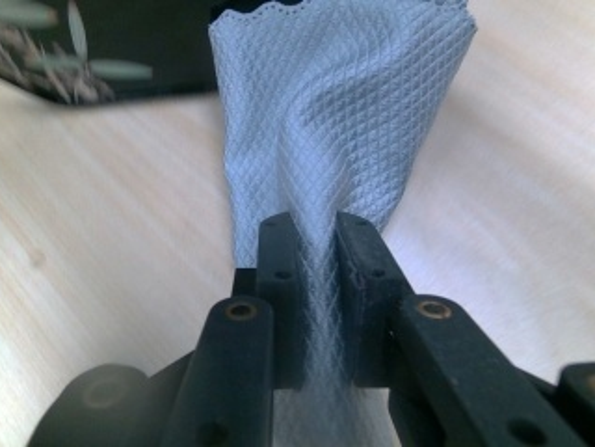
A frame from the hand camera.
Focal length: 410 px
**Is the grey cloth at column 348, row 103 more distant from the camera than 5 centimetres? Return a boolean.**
true

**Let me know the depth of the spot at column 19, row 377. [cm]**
12.5 centimetres

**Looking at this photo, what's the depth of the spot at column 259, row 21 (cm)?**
10.6 centimetres

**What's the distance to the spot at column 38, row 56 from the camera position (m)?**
0.128 metres

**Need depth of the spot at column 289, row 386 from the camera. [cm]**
8.2 centimetres

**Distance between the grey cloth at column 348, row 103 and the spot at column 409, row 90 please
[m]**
0.016 metres

